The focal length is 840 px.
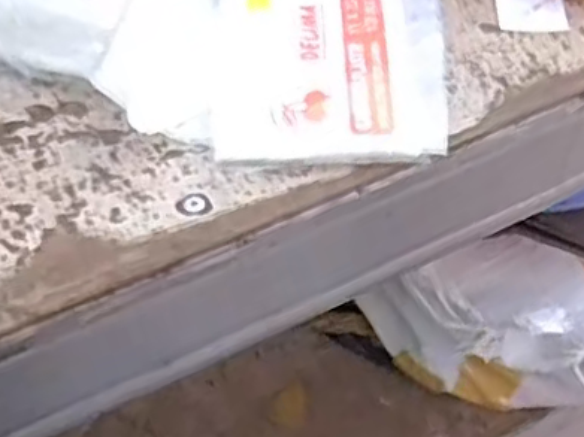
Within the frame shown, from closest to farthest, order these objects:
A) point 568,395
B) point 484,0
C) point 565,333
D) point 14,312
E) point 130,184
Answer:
point 14,312
point 130,184
point 484,0
point 565,333
point 568,395

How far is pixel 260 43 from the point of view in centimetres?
37.2

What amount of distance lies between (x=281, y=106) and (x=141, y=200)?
69 mm

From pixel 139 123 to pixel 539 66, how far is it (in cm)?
17.7

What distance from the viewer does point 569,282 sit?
60.7cm

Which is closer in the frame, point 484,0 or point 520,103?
point 520,103

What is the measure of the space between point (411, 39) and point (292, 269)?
250 mm

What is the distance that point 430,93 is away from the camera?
361 mm

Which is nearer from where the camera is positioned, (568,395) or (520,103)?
(520,103)

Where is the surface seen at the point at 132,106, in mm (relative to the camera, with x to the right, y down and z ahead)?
(-62, -43, 333)

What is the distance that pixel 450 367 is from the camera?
676 millimetres

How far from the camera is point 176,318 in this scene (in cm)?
56.4

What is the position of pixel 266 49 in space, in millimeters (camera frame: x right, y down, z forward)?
(-11, -73, 370)

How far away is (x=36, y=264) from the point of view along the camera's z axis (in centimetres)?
31.2

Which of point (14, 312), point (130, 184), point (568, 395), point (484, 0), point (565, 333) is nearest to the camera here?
point (14, 312)

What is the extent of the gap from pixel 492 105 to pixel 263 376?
1.414 feet

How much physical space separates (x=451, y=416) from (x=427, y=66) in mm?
424

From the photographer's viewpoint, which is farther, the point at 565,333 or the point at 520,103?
the point at 565,333

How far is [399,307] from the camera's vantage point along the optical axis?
0.667 meters

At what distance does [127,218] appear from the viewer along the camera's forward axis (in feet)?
1.071

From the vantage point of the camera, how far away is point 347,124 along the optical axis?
0.341m

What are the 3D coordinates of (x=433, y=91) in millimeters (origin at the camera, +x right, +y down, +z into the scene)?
(61, -54, 362)
